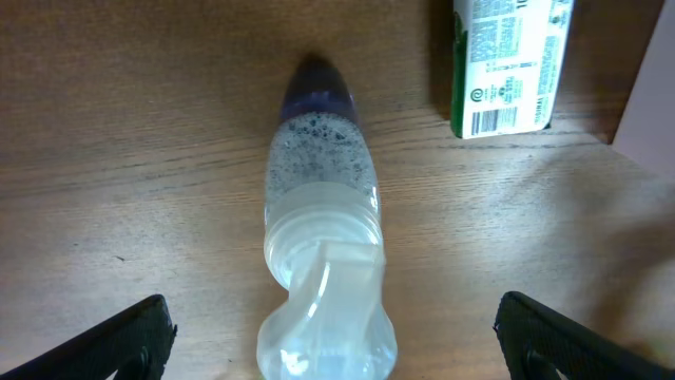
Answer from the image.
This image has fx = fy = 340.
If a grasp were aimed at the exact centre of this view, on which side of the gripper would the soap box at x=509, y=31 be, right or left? right
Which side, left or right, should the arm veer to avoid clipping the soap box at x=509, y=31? left
